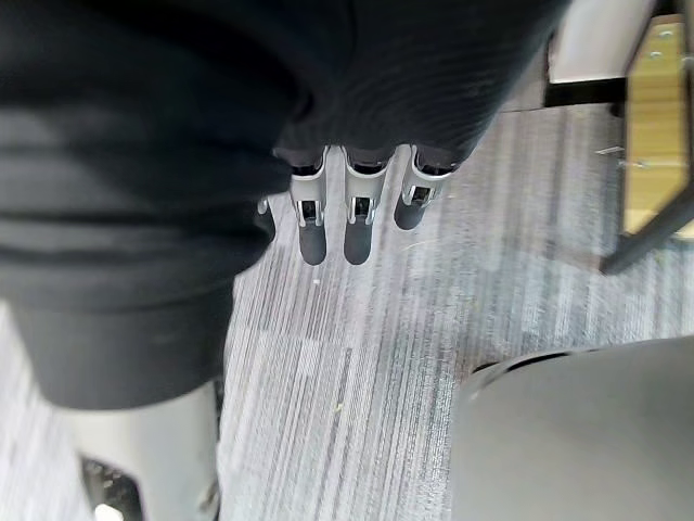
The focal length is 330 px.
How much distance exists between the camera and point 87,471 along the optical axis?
5.1 centimetres

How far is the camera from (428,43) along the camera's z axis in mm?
52

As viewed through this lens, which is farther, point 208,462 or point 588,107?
point 588,107

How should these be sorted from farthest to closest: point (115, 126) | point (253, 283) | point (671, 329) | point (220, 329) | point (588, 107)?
point (253, 283) → point (588, 107) → point (671, 329) → point (220, 329) → point (115, 126)

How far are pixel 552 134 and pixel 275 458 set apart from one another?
0.739 metres

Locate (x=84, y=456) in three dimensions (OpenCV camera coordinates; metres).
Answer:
(-0.040, 0.029, 0.051)

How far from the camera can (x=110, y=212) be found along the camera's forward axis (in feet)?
0.140

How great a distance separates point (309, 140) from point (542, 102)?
2.121 ft

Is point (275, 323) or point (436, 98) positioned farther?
point (275, 323)

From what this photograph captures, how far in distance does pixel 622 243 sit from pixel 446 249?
0.235m

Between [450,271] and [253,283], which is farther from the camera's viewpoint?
[253,283]

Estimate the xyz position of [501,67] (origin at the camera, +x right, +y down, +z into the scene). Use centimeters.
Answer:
(2.9, -3.6, 5.8)

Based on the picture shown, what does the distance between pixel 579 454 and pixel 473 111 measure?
0.199 meters

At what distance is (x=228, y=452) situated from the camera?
64.0 centimetres

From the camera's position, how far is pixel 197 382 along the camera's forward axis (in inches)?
2.30

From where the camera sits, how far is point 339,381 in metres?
0.586

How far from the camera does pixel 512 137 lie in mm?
559

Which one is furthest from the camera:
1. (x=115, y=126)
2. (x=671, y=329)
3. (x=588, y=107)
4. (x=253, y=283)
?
(x=253, y=283)

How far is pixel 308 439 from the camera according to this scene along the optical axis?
0.586 metres

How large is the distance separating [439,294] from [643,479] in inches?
16.34

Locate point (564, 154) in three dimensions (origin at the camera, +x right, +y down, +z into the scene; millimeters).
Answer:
(364, -188, 525)

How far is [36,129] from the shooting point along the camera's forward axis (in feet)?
0.118

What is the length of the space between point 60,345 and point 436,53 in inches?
2.89
